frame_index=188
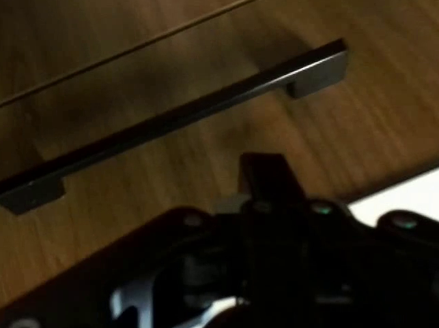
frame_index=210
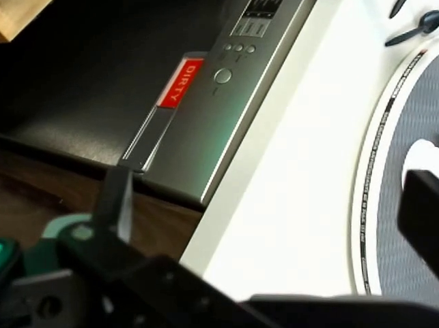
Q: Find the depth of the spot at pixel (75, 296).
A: 114 millimeters
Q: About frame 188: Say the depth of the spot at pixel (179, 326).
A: 122 millimeters
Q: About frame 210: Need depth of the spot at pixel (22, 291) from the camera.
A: 106 millimeters
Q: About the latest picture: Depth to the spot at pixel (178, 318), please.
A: 84 millimeters
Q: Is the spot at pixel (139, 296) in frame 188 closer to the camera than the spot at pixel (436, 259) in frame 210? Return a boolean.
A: True
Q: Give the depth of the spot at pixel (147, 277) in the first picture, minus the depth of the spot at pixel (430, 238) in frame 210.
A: -47 millimeters
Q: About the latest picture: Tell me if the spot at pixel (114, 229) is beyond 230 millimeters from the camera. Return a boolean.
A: False
